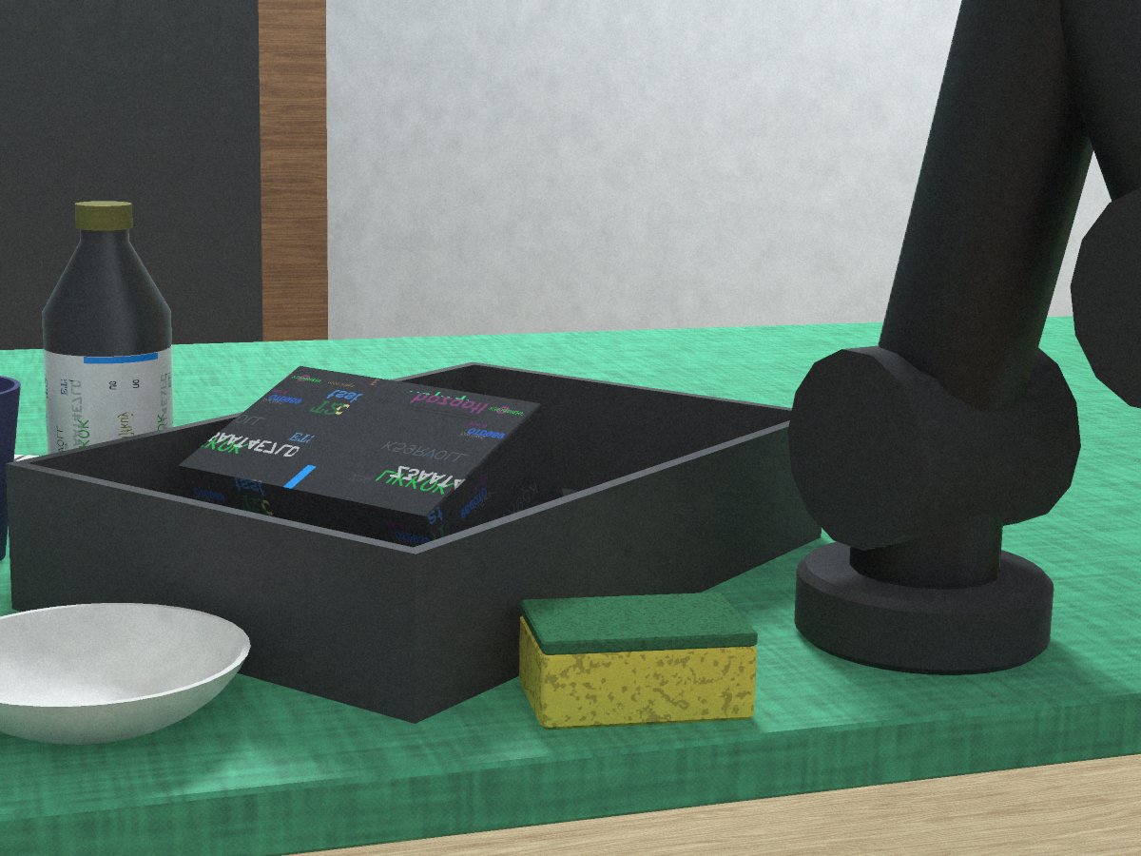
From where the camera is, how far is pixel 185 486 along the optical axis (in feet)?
3.314

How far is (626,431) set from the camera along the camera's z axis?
115.4 cm

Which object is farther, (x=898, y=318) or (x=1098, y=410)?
(x=1098, y=410)

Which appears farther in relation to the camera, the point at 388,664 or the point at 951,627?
the point at 951,627

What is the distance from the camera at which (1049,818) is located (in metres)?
2.417

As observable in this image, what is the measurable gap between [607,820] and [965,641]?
5.202 feet

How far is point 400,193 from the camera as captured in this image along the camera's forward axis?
4850 mm

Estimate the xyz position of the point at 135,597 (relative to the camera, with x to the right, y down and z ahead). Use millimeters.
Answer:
(-206, 80, 877)

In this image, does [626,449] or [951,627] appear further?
[626,449]

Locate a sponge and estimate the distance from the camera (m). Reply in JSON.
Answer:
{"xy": [636, 660], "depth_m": 0.784}

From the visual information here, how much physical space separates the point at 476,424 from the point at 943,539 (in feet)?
0.775

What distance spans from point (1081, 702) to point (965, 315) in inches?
7.16

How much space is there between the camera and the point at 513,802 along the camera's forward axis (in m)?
0.754

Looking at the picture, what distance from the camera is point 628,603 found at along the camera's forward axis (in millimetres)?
830

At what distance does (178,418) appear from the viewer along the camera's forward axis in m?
1.387

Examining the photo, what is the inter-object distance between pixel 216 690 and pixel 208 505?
0.367 ft

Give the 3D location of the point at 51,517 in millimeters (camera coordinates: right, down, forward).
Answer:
(-253, 44, 902)

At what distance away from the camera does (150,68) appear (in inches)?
95.74
